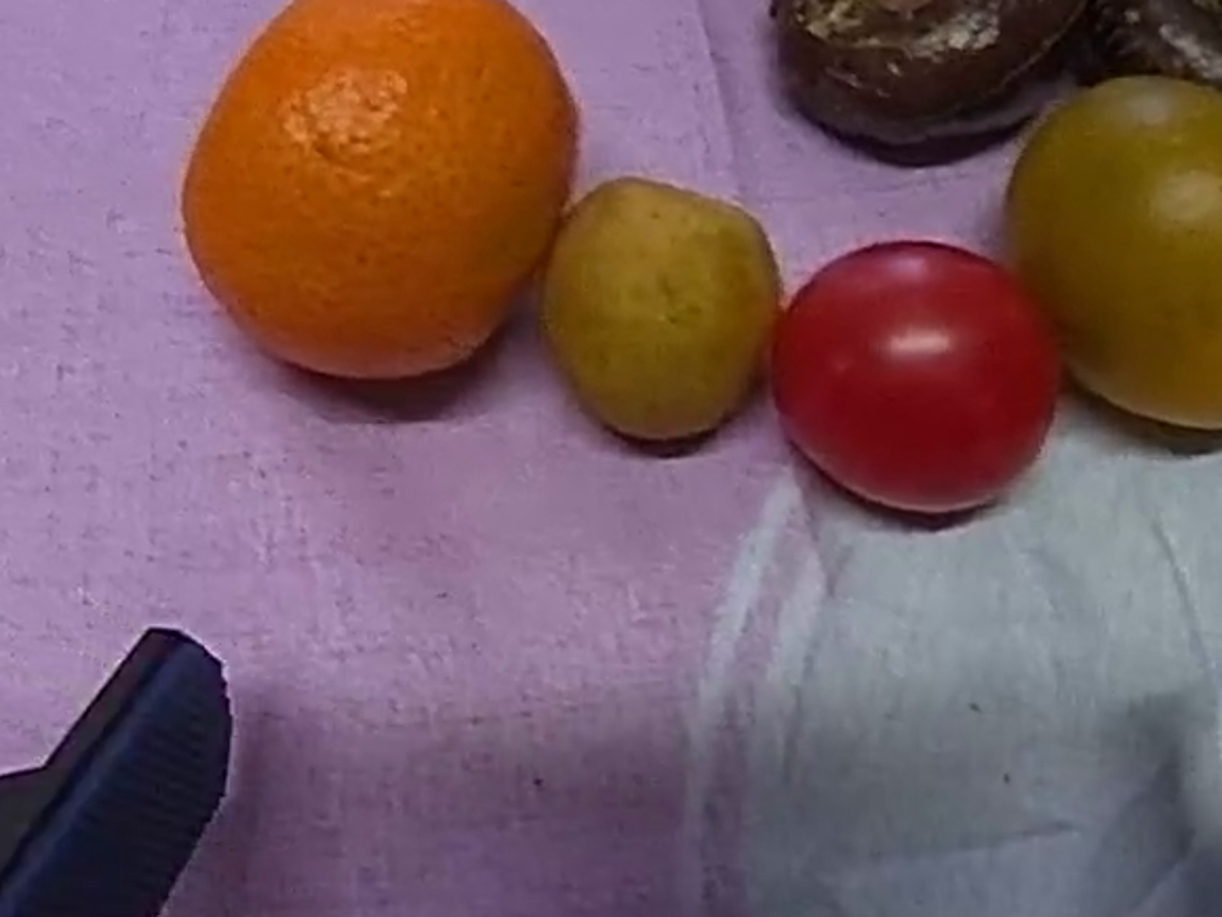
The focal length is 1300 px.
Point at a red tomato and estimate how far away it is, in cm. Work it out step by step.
Position in the image: (913, 365)
Edge pixels: (772, 378), (1058, 378)
Size in pixels = 1058 − 772 = 286 px
True size ≈ 3.0 cm
Depth = focal length × true size / size in pixels = 1300 × 3.0 / 286 = 13.6 cm
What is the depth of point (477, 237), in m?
0.127
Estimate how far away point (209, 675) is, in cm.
10.8
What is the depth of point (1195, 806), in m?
0.123
